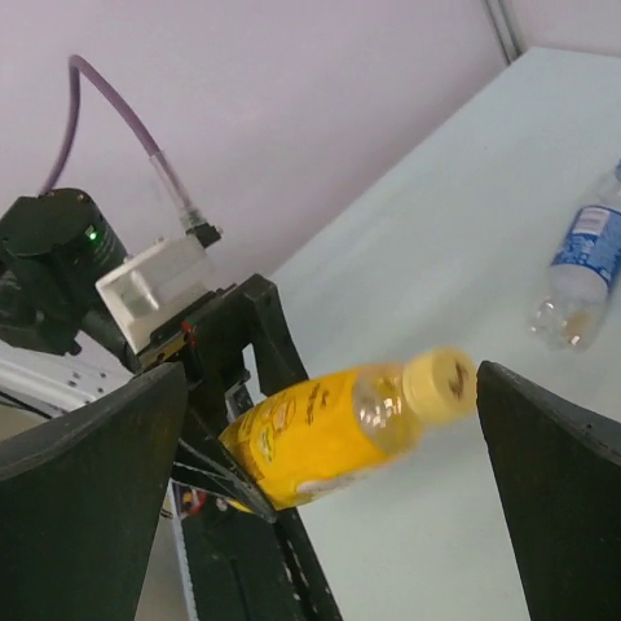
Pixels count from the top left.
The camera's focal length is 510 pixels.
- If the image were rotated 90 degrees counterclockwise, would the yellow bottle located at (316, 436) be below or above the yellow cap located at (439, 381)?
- below
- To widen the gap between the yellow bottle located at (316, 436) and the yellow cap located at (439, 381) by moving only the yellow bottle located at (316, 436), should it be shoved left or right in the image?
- left
